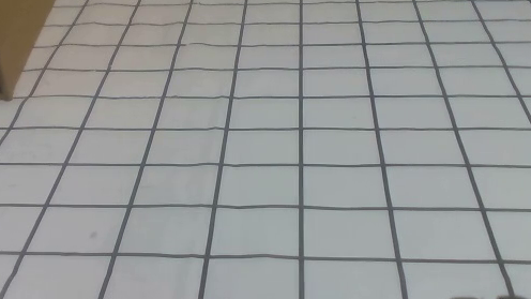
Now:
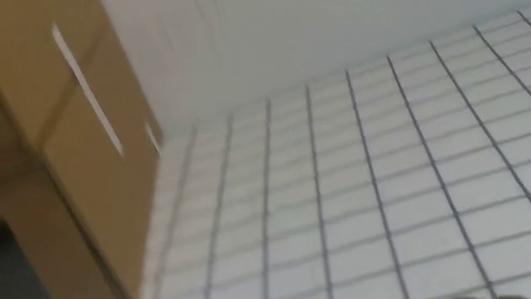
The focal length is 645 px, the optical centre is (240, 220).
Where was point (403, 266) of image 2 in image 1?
[306, 132]
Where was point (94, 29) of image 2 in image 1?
out of view
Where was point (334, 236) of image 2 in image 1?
[245, 86]
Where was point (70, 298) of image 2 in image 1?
out of view
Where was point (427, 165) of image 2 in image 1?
[358, 48]
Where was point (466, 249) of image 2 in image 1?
[372, 133]
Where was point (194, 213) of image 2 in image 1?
[100, 22]
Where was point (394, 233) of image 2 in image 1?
[307, 100]
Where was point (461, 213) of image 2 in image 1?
[378, 101]
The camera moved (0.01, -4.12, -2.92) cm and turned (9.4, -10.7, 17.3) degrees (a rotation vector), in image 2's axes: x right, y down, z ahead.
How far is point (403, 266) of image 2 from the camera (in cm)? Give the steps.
Same point in image 1: (306, 132)
Lens distortion: small
Corrected for the turn = (306, 132) rotated by (-9.4, 10.7, -17.3) degrees = (414, 202)
Shift in y = 202 - 266 = -64 px
Pixels from centre = 202 - 220 = -18 px
Depth = (focal length × move down - pixels from centre × move ahead) / shift = (645 × (-4.12) - (-18) × (-2.92)) / (-64) = (-2657.4 - 52.56) / (-64) = -2709.96 / (-64) = 42.3 cm
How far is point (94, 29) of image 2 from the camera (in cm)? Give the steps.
Same point in image 1: out of view, so can't triangulate
Depth ≈ 64.6 cm
